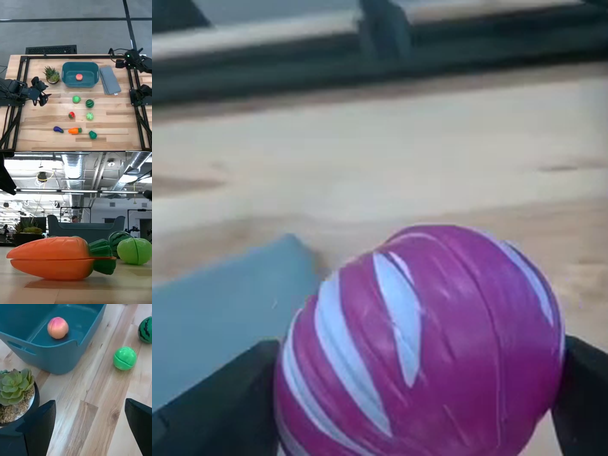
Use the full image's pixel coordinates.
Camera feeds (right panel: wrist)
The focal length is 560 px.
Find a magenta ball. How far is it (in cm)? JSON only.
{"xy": [422, 369], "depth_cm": 8.0}
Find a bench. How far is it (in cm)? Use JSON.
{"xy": [324, 175], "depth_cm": 27.3}
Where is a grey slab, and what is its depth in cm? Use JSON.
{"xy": [182, 364], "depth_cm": 23.9}
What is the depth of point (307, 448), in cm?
8.6
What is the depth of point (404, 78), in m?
0.272
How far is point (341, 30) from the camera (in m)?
0.279
